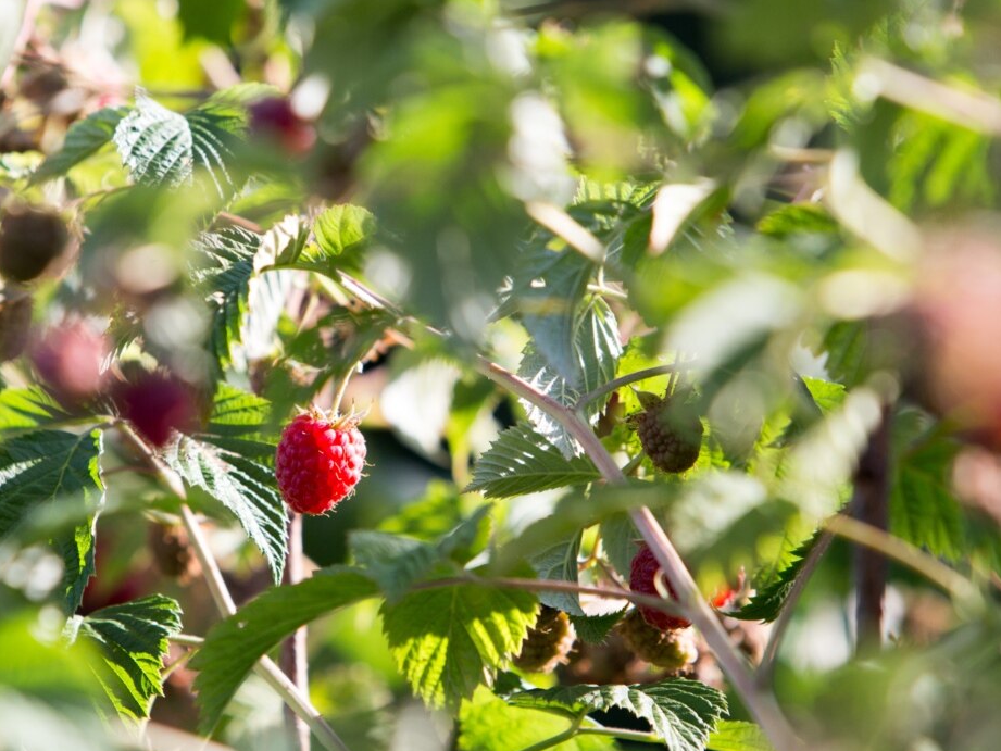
How far from the large green leaf at x=650, y=705 is the thin woody stem at x=227, y=611? (in mm) Leave out the unit. -> 83
Give your best guess for how wide the red berry on stem at x=318, y=462 is. (in mm) Leave out the unit. -> 17
How far away from the viewer does the large green leaf at x=650, y=705 sit? (in mm) Leave out the unit. -> 401
What's the z-distance of the thin woody stem at x=227, y=611 from the camera? (in mm) Leave out the unit. -> 411
